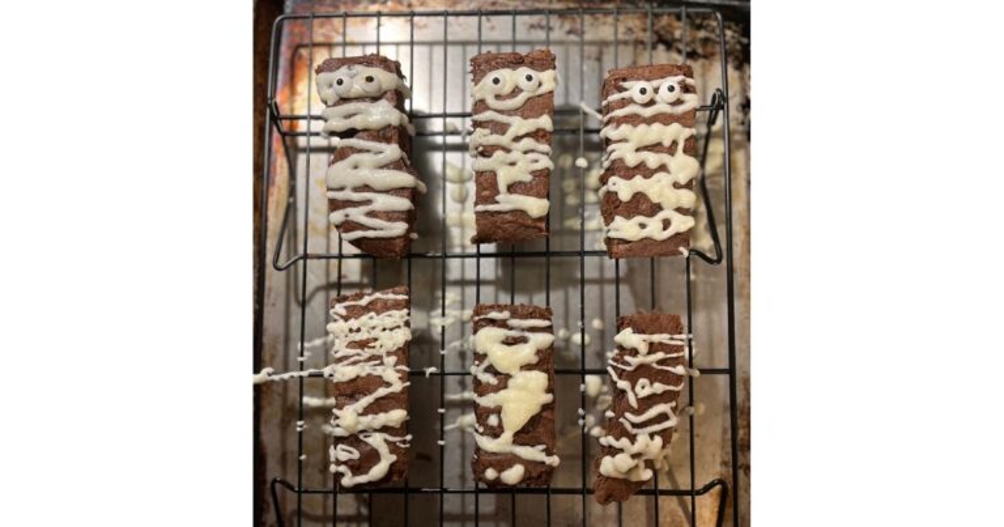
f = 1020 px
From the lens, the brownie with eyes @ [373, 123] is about 0.509 m away.
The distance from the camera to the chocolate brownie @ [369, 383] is 0.502 m.
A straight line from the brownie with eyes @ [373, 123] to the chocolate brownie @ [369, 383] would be 0.129 m long.
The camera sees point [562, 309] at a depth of 0.561 m.
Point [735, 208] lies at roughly 0.562 m from the camera.
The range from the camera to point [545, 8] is 0.573 m.
